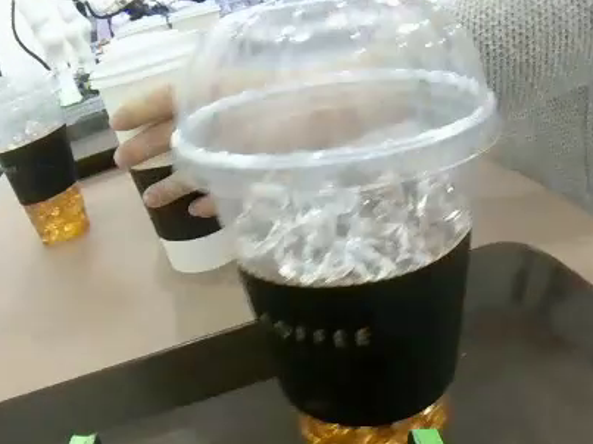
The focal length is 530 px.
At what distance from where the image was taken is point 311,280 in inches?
5.36

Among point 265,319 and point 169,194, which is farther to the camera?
point 169,194

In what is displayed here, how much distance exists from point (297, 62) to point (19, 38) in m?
2.62

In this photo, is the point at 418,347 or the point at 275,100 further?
the point at 418,347

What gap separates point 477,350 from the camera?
26.1 centimetres

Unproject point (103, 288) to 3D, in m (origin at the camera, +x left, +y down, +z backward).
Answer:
(0.154, 0.051, -0.403)

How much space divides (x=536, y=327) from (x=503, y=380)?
45mm

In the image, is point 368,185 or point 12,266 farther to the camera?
point 12,266

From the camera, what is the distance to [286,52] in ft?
0.41

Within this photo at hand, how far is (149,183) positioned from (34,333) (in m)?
0.15

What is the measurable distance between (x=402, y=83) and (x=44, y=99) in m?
0.42

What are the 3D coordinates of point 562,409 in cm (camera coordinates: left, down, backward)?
(-12.3, 8.4, -21.3)

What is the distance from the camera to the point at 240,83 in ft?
0.42

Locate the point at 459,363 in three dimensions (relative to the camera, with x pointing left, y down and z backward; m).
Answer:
(-0.083, 0.071, -0.255)

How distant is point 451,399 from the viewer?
9.28 inches

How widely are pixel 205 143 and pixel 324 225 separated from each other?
0.122ft

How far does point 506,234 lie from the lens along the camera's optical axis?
36.2 centimetres

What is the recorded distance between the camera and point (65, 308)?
0.39m

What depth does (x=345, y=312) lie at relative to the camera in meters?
0.14

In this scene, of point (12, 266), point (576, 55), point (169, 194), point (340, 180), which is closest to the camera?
point (340, 180)

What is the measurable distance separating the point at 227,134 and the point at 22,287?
393 millimetres

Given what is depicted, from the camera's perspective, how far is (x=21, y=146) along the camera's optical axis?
0.45 m

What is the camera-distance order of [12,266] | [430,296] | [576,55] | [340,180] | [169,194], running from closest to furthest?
[340,180] < [430,296] < [576,55] < [169,194] < [12,266]
